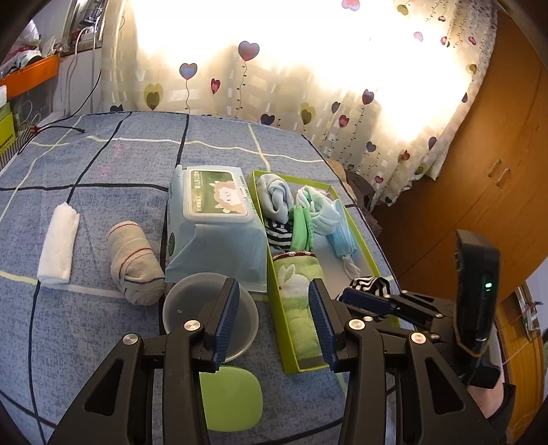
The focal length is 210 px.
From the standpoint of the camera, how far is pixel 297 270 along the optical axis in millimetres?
219

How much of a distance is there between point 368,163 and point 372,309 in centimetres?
83.2

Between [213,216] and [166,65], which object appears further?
[166,65]

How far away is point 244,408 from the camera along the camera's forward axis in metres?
0.095

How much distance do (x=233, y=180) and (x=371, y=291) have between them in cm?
20.8

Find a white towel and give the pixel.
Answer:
(59, 245)

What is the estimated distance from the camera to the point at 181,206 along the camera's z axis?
182 millimetres

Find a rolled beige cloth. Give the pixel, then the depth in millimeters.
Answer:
(135, 263), 150 millimeters

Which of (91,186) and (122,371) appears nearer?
(122,371)

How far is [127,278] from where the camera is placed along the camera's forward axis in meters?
0.142

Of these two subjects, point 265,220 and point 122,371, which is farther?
point 265,220

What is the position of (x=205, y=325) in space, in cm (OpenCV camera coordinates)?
(-2.8, 4.2, 7.7)

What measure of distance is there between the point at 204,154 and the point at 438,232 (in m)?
0.953

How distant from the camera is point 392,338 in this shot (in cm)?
6.8

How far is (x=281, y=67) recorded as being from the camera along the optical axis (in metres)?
0.483

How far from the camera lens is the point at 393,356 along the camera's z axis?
0.059 meters

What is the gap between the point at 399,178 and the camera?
0.832m

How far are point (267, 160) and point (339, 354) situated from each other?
1.295ft

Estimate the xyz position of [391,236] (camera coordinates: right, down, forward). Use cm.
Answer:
(59.9, 6.5, 97.0)
